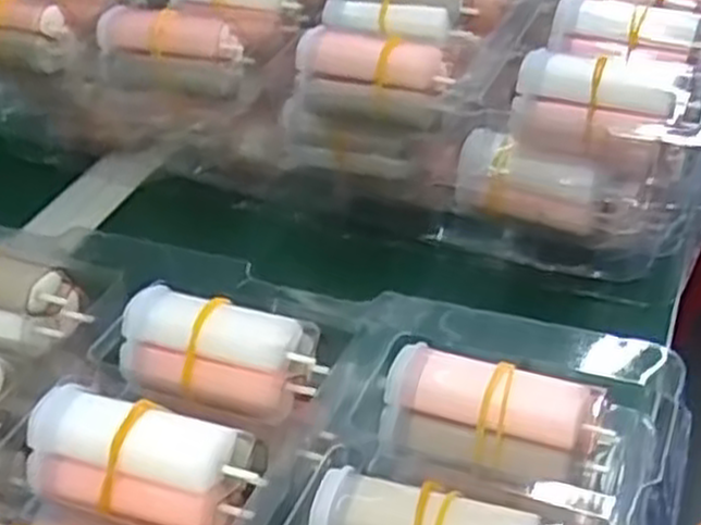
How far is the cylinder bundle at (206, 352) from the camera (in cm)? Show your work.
Endpoints: (120, 332), (315, 387)
True size ≈ 6.8 cm
Size in pixels = √((315 − 120)² + (387 − 332)²) = 203 px
Focal length ≈ 850 px
Depth = focal length × true size ÷ size in pixels = 850 × 6.8 ÷ 203 = 28.5 cm
